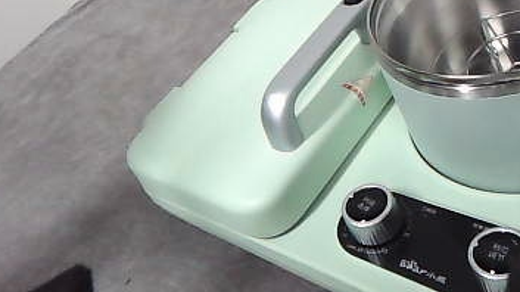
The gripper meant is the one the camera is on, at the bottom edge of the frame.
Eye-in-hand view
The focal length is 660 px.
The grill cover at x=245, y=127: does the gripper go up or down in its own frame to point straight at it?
down

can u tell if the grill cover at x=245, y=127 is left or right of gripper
left

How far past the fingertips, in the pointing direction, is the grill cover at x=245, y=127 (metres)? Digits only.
0.336

